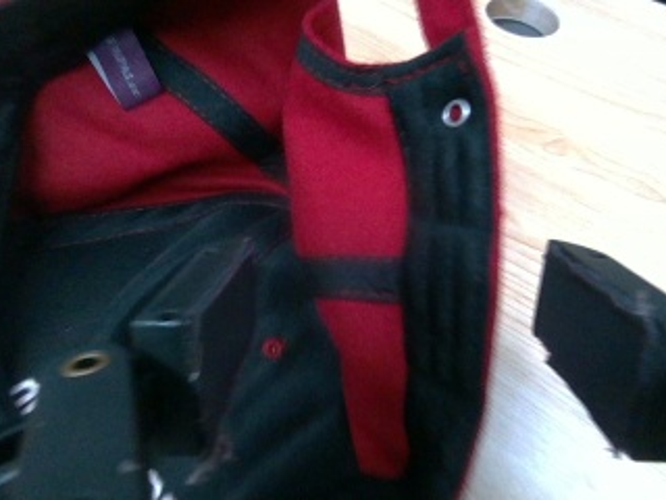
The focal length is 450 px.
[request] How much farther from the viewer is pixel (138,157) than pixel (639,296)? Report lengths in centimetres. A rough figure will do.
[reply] Around 11 cm
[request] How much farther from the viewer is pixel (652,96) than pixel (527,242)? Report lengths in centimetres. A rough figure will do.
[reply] Around 6 cm
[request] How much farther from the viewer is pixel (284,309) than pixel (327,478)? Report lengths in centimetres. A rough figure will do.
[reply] Around 3 cm
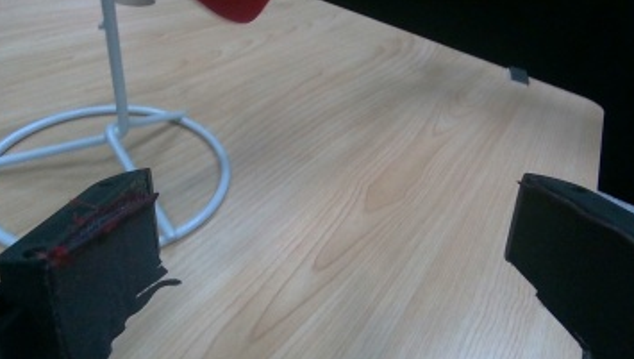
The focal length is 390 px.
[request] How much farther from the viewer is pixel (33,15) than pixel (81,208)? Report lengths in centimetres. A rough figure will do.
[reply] Around 30 cm
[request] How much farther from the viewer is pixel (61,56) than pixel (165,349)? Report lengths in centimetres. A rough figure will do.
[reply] Around 16 cm
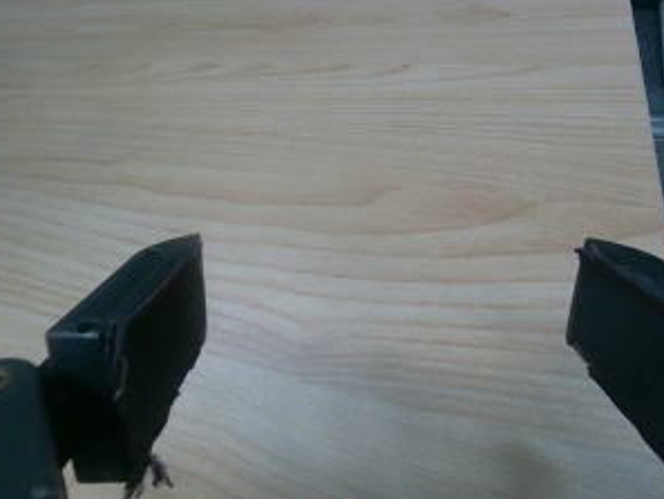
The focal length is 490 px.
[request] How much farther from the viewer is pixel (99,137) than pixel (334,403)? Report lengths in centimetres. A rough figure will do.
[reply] Around 12 cm
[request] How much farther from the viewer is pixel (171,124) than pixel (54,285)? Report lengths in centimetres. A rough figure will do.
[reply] Around 7 cm
